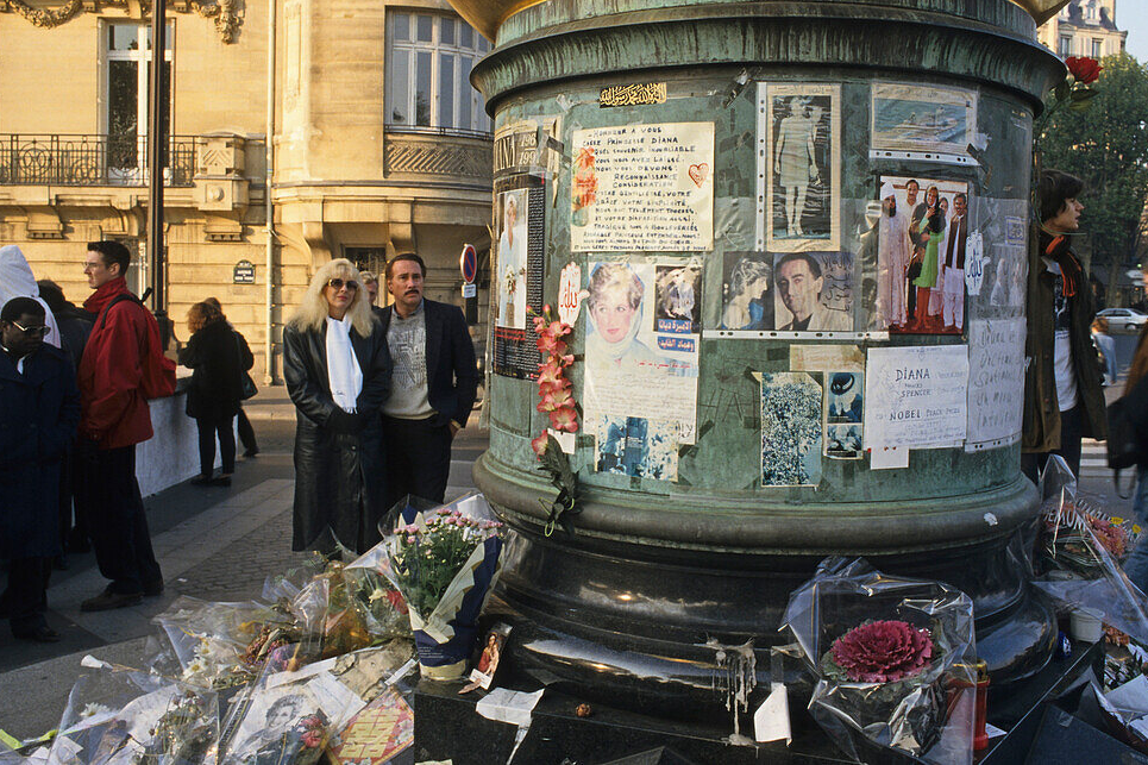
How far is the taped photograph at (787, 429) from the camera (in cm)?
300.2
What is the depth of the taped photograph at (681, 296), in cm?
308.0
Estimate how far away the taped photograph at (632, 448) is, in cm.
315.2
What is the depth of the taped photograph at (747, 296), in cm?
300.6
